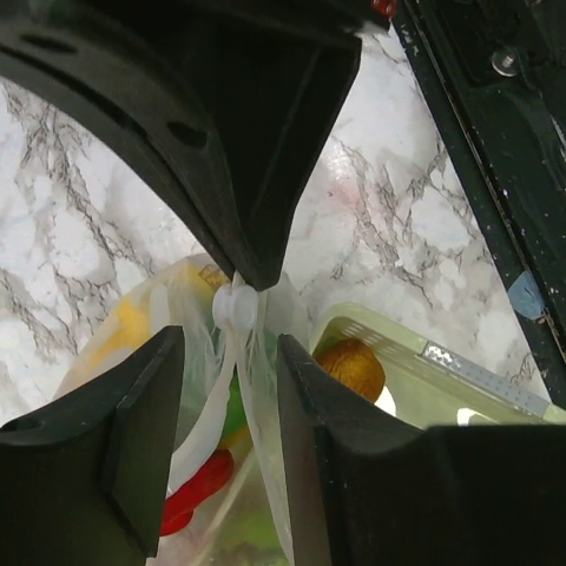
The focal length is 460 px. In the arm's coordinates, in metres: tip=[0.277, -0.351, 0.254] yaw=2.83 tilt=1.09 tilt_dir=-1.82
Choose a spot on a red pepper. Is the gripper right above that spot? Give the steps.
Red pepper: pixel (215, 472)
Going straight down, the gripper lands at: (228, 348)
Gap right in the image ≈ -0.026 m
Gap up in the image ≈ -0.060 m
Image right, in the arm's axes = (cos(yaw), sin(yaw)) = (cos(2.83), sin(2.83)) = (-0.952, 0.307)
Image up, in the arm's axes = (-sin(yaw), cos(yaw)) = (-0.307, -0.952)
Move = gap right × image right + gap up × image up = -0.026 × (-0.952, 0.307) + (-0.060) × (-0.307, -0.952) = (0.043, 0.049) m
Goal = tip + move = (0.277, -0.351) + (0.043, 0.049) = (0.320, -0.302) m
Length of the move = √(0.043² + 0.049²) = 0.065 m
Lined up (within 0.02 m)? 0.065 ≥ 0.02, so no
